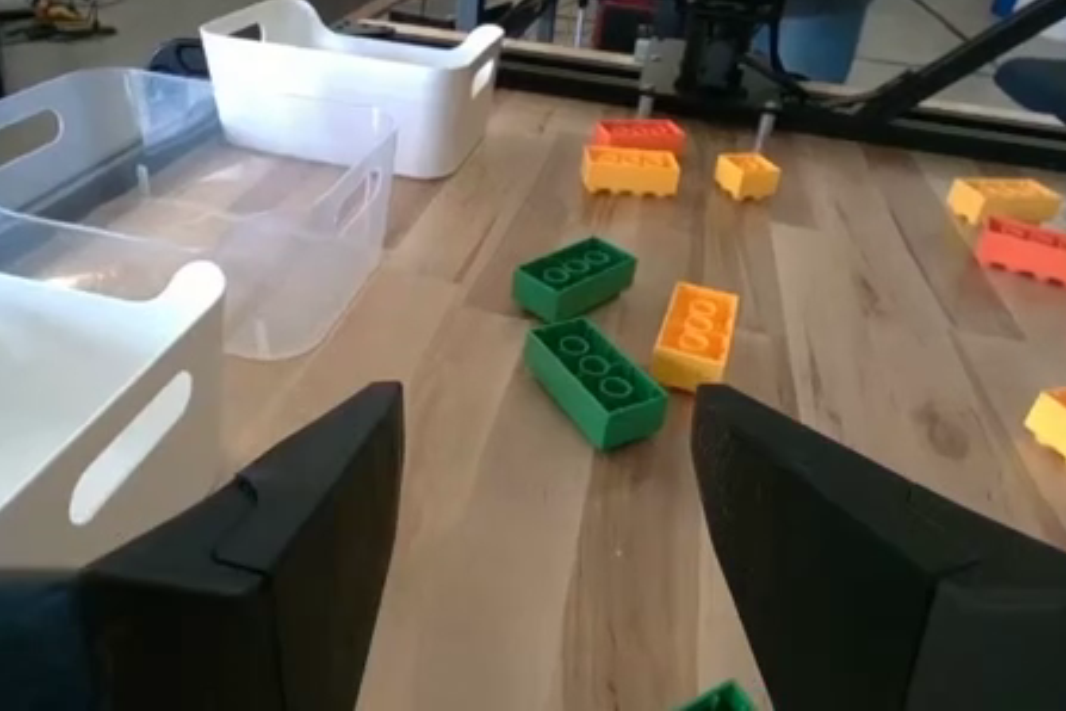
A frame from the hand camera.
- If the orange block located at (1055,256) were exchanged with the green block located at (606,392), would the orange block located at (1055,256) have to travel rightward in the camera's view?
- No
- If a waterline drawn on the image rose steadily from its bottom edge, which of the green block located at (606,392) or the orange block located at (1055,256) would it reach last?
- The orange block
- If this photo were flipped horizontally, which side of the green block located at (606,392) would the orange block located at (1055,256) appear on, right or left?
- Left
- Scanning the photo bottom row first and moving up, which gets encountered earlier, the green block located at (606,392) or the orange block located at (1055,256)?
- The green block
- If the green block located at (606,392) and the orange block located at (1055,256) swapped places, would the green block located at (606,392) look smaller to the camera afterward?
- Yes
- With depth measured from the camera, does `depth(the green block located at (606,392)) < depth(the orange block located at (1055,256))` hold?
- Yes
